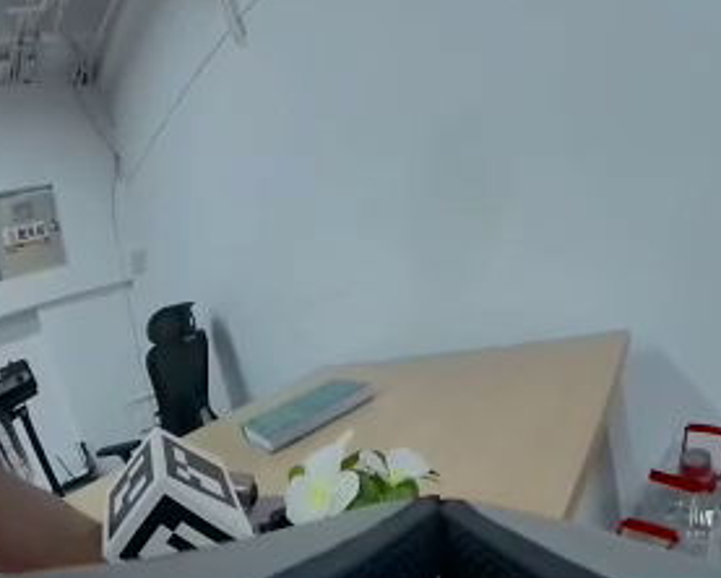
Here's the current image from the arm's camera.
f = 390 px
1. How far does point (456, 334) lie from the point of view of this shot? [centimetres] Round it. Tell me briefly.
Depth: 100 centimeters.
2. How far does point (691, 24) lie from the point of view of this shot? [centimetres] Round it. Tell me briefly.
Depth: 49 centimeters.
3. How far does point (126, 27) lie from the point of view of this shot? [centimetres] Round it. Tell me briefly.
Depth: 204 centimeters.
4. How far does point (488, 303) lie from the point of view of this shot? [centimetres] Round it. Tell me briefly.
Depth: 92 centimeters.
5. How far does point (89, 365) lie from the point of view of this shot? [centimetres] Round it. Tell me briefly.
Depth: 231 centimeters.
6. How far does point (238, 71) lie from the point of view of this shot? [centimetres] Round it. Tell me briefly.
Depth: 141 centimeters.
